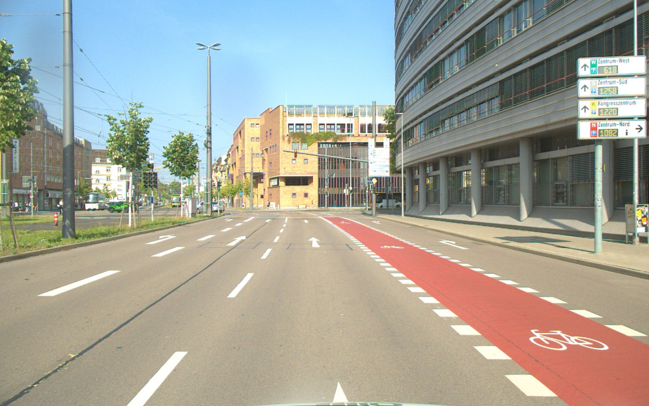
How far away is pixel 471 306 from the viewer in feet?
26.4

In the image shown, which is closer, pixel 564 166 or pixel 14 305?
pixel 14 305

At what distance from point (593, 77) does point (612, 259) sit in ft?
20.8

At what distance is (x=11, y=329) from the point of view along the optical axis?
20.9 feet

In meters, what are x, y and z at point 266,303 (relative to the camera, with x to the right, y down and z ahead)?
(-0.93, 1.47, 8.07)

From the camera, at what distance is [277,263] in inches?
523

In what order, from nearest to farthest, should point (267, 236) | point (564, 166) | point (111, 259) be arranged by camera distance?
1. point (111, 259)
2. point (267, 236)
3. point (564, 166)

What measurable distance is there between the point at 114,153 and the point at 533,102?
1931 cm

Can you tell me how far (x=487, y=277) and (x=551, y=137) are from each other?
672 inches

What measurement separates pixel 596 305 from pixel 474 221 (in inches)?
977

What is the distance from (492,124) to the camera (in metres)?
29.1

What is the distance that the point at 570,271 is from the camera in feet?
40.4

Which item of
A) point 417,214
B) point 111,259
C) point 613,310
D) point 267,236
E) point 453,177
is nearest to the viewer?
point 613,310

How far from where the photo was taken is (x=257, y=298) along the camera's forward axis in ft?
27.9

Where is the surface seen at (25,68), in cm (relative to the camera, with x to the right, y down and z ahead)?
(-827, -341, 1484)

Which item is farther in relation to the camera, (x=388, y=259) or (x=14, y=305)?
(x=388, y=259)

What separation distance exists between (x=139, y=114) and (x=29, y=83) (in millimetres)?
11029

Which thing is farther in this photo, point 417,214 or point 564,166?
point 417,214

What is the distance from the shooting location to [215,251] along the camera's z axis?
1621 cm

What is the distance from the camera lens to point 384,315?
734 centimetres

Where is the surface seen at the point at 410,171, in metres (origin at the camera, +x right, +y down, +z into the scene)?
(7.54, -2.54, 50.76)

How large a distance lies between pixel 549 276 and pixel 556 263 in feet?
9.64

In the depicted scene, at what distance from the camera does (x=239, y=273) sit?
11.3m
